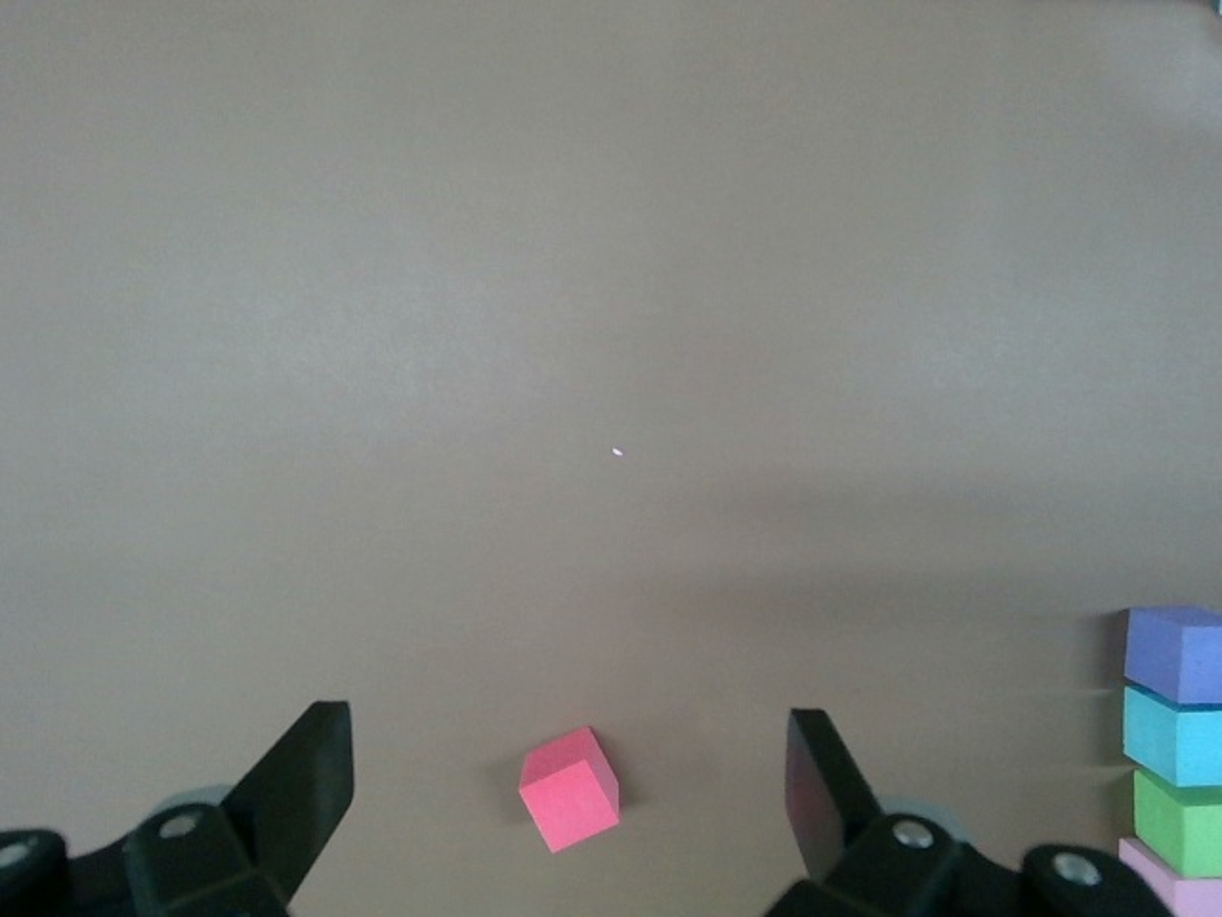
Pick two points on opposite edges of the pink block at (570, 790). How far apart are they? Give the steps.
Physical size ≈ 8.0 cm
Edges: (547, 744), (592, 834)
Apparent size = √((592 − 547)² + (834 − 744)²) = 101 px
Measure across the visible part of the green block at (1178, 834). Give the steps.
Physical size ≈ 6.7 cm
Edges: (1178, 788), (1178, 872)
Apparent size = 872 − 788 = 84 px
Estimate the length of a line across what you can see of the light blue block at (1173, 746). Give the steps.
Physical size ≈ 6.5 cm
Edges: (1173, 703), (1173, 784)
Apparent size = 784 − 703 = 81 px
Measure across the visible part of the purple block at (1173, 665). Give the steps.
Physical size ≈ 7.9 cm
Edges: (1173, 606), (1173, 702)
Apparent size = 702 − 606 = 96 px
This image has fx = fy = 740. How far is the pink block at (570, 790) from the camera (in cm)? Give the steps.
Depth = focal length × physical size ÷ apparent size = 740 × 8.0 ÷ 101 = 58.6 cm
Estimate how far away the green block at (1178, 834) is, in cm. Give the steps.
Depth = focal length × physical size ÷ apparent size = 740 × 6.7 ÷ 84 = 59.0 cm
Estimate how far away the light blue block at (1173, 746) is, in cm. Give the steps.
Depth = focal length × physical size ÷ apparent size = 740 × 6.5 ÷ 81 = 59.4 cm
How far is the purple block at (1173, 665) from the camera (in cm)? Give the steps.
Depth = focal length × physical size ÷ apparent size = 740 × 7.9 ÷ 96 = 60.9 cm
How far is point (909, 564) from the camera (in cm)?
62.7
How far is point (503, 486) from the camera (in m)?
0.616
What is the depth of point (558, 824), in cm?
58.0
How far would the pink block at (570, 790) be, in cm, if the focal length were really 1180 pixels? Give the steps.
Depth = focal length × physical size ÷ apparent size = 1180 × 8.0 ÷ 101 = 93.5 cm
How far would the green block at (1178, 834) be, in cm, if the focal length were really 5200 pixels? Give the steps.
Depth = focal length × physical size ÷ apparent size = 5200 × 6.7 ÷ 84 = 414.8 cm
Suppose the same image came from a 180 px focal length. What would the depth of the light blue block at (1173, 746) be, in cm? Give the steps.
Depth = focal length × physical size ÷ apparent size = 180 × 6.5 ÷ 81 = 14.4 cm
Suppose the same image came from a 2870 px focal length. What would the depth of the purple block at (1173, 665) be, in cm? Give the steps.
Depth = focal length × physical size ÷ apparent size = 2870 × 7.9 ÷ 96 = 236.2 cm
